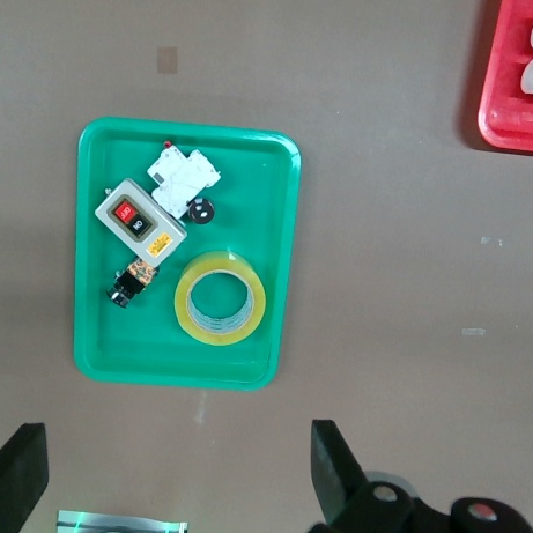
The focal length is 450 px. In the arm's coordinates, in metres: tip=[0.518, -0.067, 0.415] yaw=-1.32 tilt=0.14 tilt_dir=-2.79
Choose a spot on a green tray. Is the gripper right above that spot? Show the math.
Green tray: at (84, 268)
Going straight down, the gripper lands at: (196, 234)
Error right in the image ≈ -0.138 m
Error up in the image ≈ -0.034 m
Image right, in the arm's axes = (cos(yaw), sin(yaw)) = (cos(-1.32), sin(-1.32)) = (0.248, -0.969)
Image up, in the arm's axes = (-sin(yaw), cos(yaw)) = (0.969, 0.248)
Move = error right × image right + error up × image up = -0.138 × (0.248, -0.969) + (-0.034) × (0.969, 0.248) = (-0.067, 0.125) m
Goal = tip + move = (0.518, -0.067) + (-0.067, 0.125) = (0.451, 0.058) m
Length of the move = √((-0.067)² + 0.125²) = 0.142 m
Lined up (within 0.02 m)? 0.142 ≥ 0.02, so no
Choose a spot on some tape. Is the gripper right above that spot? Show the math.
Tape: at (220, 298)
Going straight down, the gripper lands at: (196, 234)
Error right in the image ≈ 0.029 m
Error up in the image ≈ -0.088 m
Image right, in the arm's axes = (cos(yaw), sin(yaw)) = (cos(-1.32), sin(-1.32)) = (0.248, -0.969)
Image up, in the arm's axes = (-sin(yaw), cos(yaw)) = (0.969, 0.248)
Move = error right × image right + error up × image up = 0.029 × (0.248, -0.969) + (-0.088) × (0.969, 0.248) = (-0.078, -0.050) m
Goal = tip + move = (0.518, -0.067) + (-0.078, -0.050) = (0.440, -0.117) m
Length of the move = √((-0.078)² + (-0.050)²) = 0.093 m
Lined up (within 0.02 m)? 0.093 ≥ 0.02, so no
